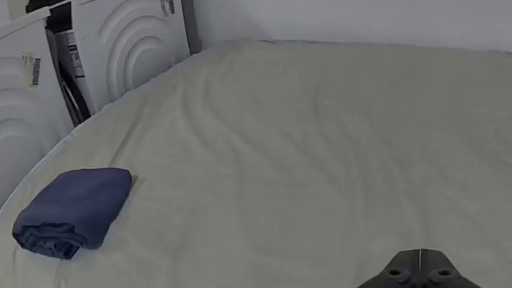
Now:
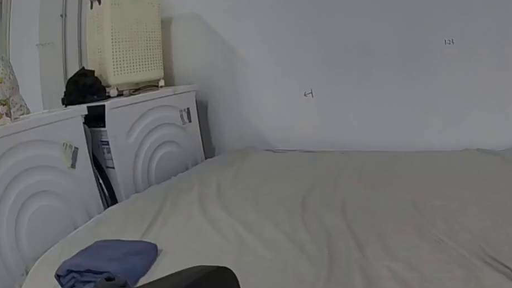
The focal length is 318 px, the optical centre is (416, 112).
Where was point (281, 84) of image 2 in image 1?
out of view
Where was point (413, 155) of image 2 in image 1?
[436, 52]
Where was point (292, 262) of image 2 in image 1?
[312, 188]
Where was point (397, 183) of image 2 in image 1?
[426, 82]
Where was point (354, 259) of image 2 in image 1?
[397, 182]
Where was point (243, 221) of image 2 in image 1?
[240, 129]
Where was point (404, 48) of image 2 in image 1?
out of view
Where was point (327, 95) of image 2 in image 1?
out of view
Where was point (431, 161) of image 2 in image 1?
[459, 60]
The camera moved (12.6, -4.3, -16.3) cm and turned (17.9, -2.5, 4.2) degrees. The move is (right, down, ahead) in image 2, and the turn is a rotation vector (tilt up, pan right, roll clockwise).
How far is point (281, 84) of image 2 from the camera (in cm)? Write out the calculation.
Same point in image 1: out of view, so can't triangulate
Estimated depth ≈ 141.1 cm
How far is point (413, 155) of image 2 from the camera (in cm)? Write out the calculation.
Same point in image 1: (436, 52)
Lens distortion: small
Without the rotation = (436, 52) rotated by (-17.9, 2.5, -4.2) degrees = (449, 150)
Disparity in x = 449 - 413 = 36 px
Pixels from centre = 449 - 416 = 33 px
Depth = (focal length · move right - pixels from centre · move ahead) / disparity = (318 · 12.6 - 33 · (-16.3)) / 36 = (4006.8 - (-537.9)) / 36 = 4544.7 / 36 = 126.2 cm
